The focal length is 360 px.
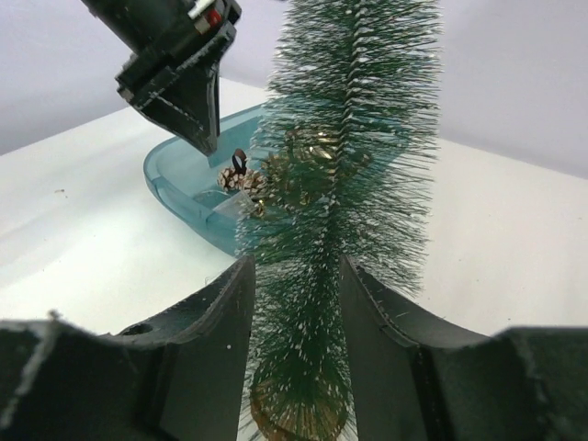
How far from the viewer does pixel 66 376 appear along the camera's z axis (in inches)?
1.43

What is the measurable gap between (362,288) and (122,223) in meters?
0.466

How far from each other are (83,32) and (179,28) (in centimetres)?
60.2

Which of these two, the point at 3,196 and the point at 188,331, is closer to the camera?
the point at 188,331

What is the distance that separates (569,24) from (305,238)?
0.638 metres

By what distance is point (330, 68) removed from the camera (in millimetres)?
170

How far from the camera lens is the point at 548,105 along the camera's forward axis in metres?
0.619

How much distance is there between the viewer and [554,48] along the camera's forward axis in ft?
1.886

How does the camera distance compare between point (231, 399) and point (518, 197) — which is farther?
point (518, 197)

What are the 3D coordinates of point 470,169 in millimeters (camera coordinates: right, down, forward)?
(309, -95, 638)

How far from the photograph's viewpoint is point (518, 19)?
58.0 centimetres

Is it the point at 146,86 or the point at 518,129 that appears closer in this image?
the point at 146,86

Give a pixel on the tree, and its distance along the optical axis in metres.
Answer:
(354,165), 0.177 metres

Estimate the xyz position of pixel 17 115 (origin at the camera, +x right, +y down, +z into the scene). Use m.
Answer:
(-0.511, -0.196, 0.648)

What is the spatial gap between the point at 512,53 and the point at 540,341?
0.734 m

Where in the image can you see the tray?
[175, 179]

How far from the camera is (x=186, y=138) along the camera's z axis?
1.066 ft

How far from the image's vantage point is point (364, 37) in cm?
16.6

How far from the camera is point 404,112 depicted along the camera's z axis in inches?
6.79
